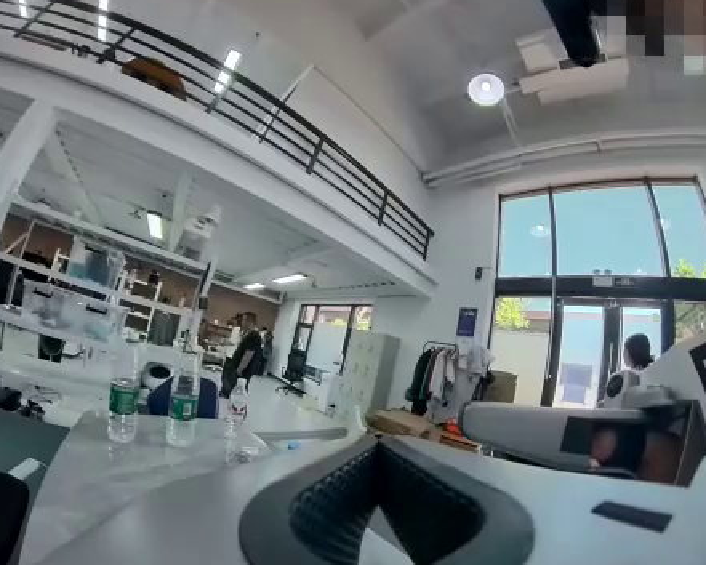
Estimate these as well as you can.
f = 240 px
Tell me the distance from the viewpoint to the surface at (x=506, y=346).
Its depth is about 121.3 inches.
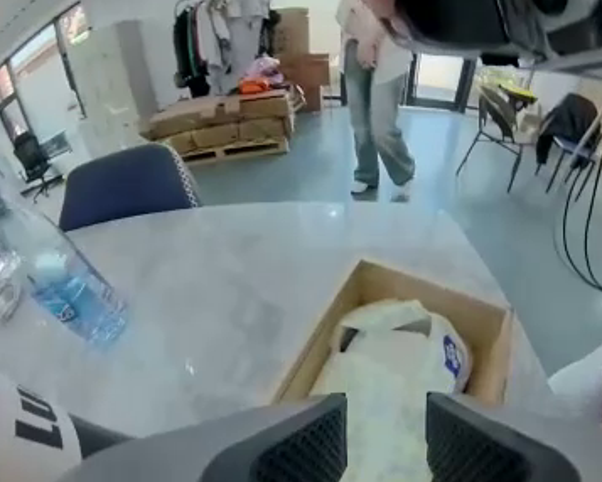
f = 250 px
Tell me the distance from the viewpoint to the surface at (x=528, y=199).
Its depth is about 56.9 inches.
